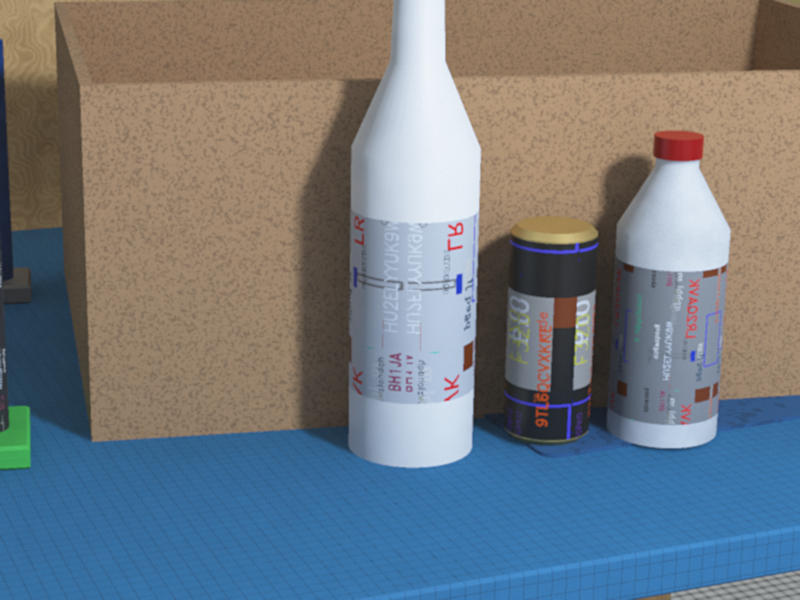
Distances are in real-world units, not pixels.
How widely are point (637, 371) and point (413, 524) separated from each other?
0.191 metres

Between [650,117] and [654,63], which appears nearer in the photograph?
[650,117]

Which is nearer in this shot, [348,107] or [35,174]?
[348,107]

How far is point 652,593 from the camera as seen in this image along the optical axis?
0.966 meters

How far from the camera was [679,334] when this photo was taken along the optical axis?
1.081 metres

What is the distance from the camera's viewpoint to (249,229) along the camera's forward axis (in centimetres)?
108.6

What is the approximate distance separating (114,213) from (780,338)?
0.445 m

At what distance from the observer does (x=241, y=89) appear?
1061 millimetres

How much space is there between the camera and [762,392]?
47.03 inches

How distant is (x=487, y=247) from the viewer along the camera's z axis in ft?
3.685

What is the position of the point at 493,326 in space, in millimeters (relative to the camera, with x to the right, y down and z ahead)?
(59, 17, 1139)

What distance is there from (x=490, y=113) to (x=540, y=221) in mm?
73

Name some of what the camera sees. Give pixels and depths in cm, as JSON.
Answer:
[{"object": "can", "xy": [550, 329], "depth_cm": 107.6}]

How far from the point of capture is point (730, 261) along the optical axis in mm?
1163

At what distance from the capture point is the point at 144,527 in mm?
978

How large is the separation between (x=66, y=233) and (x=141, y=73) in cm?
15.1

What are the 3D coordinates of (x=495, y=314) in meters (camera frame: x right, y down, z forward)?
(0.061, 0.009, 1.137)
